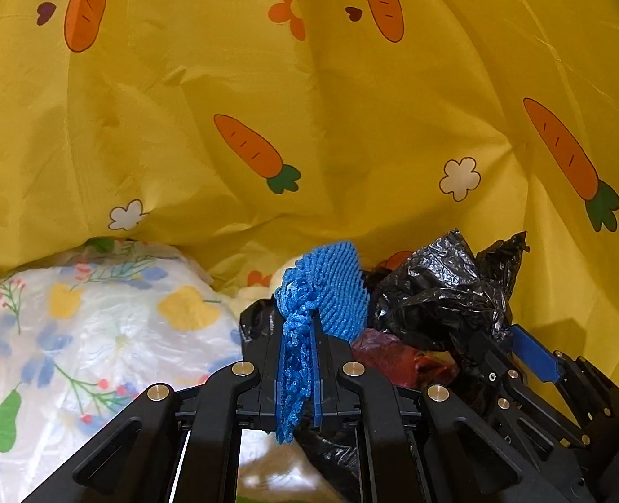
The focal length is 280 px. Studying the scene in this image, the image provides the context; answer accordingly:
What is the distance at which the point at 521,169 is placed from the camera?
0.302 m

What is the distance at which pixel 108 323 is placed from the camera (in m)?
0.250

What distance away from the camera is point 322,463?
6.91 inches

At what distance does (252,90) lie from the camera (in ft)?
1.048

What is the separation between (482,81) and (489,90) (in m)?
0.015

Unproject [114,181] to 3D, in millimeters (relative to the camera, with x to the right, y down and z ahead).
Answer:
(-250, -91, 279)

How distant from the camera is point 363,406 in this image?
0.215 feet

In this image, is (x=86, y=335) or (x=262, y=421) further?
(x=86, y=335)

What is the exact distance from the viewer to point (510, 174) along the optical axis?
1.037 ft

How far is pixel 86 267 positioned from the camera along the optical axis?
0.312 m

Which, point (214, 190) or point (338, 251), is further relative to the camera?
point (214, 190)

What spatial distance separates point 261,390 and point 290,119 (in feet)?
1.137

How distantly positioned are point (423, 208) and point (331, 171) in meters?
0.156

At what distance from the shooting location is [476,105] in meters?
0.293

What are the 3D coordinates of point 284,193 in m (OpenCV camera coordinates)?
(-0.041, -0.096, 0.442)

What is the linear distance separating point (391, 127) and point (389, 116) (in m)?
0.017

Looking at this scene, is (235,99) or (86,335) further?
(235,99)
